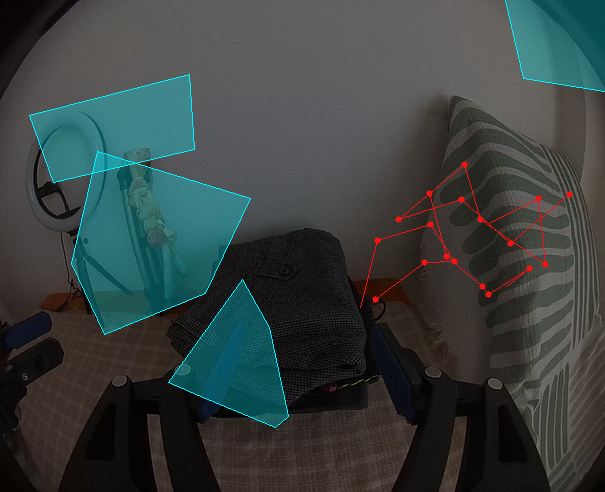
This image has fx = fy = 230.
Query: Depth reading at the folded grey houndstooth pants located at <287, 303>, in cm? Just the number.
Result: 27.4
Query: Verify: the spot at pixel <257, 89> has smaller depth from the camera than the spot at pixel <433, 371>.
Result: no
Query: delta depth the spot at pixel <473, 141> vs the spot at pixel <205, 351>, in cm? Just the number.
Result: 18.1
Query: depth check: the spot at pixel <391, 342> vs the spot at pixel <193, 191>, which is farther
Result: spot at pixel <193, 191>
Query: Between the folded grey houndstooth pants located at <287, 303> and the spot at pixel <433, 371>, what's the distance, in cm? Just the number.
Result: 21.7
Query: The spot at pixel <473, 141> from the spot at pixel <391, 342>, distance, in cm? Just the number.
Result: 36.9
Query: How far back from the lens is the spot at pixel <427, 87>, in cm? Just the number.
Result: 29.9
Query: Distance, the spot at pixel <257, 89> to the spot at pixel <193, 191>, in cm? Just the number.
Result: 21.2
